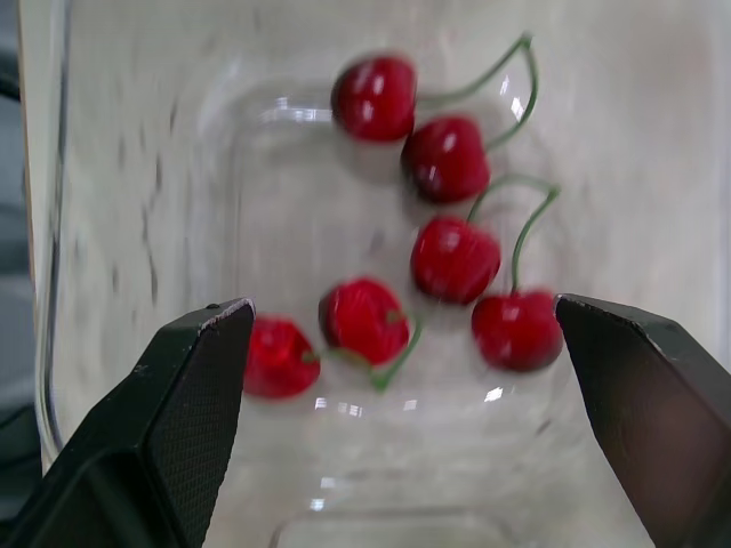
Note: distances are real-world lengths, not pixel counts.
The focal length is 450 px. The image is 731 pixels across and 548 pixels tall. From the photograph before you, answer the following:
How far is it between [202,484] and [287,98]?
140 millimetres

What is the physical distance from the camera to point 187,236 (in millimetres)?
165

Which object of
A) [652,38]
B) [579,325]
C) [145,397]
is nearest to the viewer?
[145,397]

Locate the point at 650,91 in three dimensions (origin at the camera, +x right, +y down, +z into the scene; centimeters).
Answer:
(11.5, -7.2, 17.9)

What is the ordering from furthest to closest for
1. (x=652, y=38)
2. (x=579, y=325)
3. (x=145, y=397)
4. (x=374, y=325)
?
(x=652, y=38), (x=374, y=325), (x=579, y=325), (x=145, y=397)

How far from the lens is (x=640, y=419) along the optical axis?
0.073 m

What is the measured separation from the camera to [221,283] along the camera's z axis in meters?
0.166

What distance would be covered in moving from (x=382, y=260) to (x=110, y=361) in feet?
0.340

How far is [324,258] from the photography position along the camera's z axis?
169mm

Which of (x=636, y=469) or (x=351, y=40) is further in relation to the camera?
(x=351, y=40)

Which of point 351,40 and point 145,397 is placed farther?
point 351,40

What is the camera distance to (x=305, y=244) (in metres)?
0.168

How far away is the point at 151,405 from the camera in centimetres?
6.0

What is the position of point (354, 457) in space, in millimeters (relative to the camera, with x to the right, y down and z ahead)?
(-3, 69, 167)

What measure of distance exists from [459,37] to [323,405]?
15.0 cm

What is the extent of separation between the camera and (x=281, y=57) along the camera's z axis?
0.170 metres

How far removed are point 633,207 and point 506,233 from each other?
54 mm

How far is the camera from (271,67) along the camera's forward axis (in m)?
0.169

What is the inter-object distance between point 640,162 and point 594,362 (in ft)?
0.416

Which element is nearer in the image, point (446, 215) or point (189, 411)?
point (189, 411)

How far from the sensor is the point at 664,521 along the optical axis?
0.067 m

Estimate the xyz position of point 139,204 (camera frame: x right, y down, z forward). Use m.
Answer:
(-0.081, -0.025, 0.164)

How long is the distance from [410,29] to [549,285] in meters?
0.112
